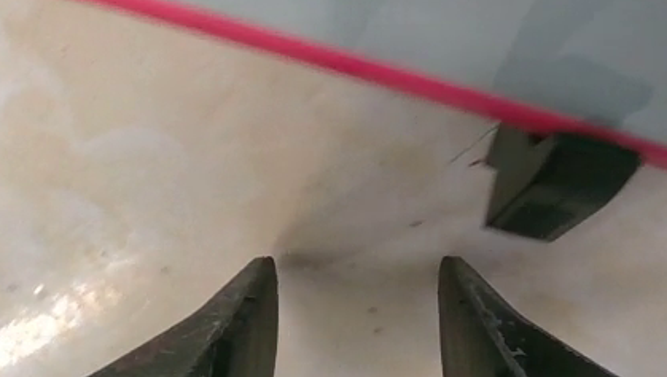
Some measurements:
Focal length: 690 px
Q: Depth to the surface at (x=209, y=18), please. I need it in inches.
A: 5.2 in.
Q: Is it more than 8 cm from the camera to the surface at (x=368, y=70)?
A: Yes.
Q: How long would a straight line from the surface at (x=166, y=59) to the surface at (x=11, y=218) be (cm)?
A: 5.6 cm.
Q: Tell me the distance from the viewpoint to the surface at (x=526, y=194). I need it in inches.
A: 4.1 in.
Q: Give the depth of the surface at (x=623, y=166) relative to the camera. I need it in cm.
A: 9.5 cm.
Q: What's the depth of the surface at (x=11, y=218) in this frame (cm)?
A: 16.0 cm.
